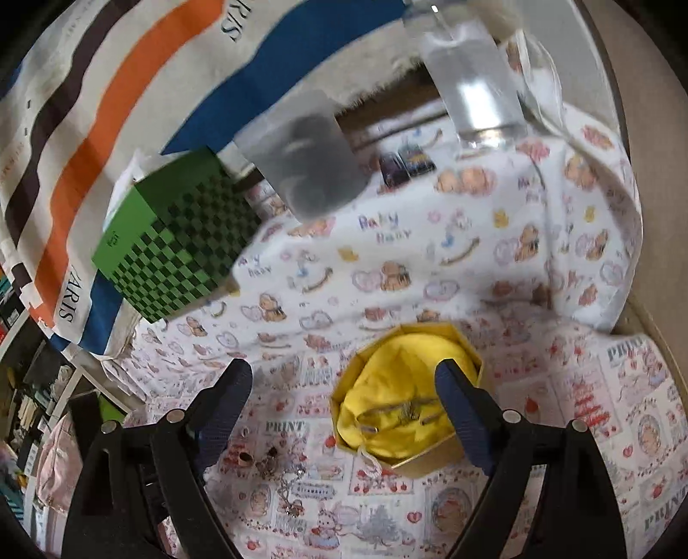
**Question:** does the camera sit more than 30 centimetres from the surface at column 456, row 247
Reply YES or NO.
**Answer:** NO

**Question:** is the surface at column 189, row 222 further away than 50 centimetres from cam
Reply YES or NO.
**Answer:** NO

**Question:** How much distance lies between the surface at column 189, row 222 and the surface at column 172, row 400, point to point, in cm? A rough figure will do.
**Answer:** ~37 centimetres

**Question:** I'd like to know which is nearer the camera: the surface at column 441, row 423 or the surface at column 172, row 400.
**Answer:** the surface at column 441, row 423

**Question:** I need to know if the surface at column 474, row 244 is closer than 31 centimetres to the camera. Reply YES or NO.
**Answer:** YES

**Question:** Measure the straight-line distance from the surface at column 456, row 247 to the surface at column 322, row 466. Report lengths in cm. A rough figure will do.
**Answer:** ~22 centimetres

